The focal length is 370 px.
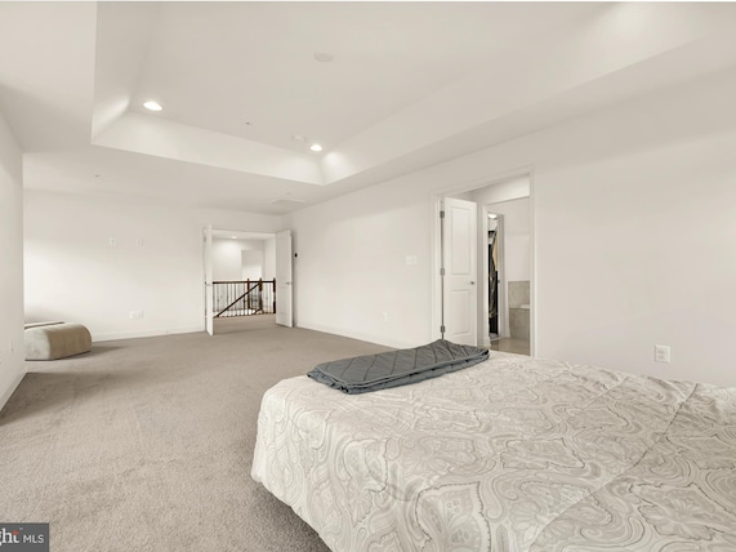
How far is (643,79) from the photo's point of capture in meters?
2.66

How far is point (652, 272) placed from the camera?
9.52 feet

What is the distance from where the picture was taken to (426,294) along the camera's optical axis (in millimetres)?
4947

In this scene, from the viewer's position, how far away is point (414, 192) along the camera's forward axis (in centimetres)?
509

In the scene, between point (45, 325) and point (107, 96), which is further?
point (45, 325)

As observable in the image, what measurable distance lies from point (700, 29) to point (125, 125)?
5088mm

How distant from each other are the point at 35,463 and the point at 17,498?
1.33ft

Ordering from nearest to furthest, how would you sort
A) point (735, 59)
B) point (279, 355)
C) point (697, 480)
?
1. point (697, 480)
2. point (735, 59)
3. point (279, 355)

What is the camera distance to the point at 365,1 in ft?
8.02

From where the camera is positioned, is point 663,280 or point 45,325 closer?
point 663,280

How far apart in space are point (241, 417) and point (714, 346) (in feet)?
11.6

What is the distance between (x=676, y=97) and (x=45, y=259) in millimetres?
8202

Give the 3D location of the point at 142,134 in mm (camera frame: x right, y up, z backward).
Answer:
(-2563, 1604, -4217)

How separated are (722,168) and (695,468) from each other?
2.69 meters

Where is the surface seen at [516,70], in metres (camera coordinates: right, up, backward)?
(1.25, 1.74, -3.10)

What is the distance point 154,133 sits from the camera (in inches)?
169

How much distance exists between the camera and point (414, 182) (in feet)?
16.7

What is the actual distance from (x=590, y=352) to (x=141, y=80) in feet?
15.7

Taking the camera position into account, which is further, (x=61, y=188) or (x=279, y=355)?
(x=61, y=188)

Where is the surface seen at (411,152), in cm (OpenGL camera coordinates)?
(50, 140, -418)

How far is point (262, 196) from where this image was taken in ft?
21.1

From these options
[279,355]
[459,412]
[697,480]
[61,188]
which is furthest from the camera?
[61,188]

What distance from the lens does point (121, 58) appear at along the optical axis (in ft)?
9.12
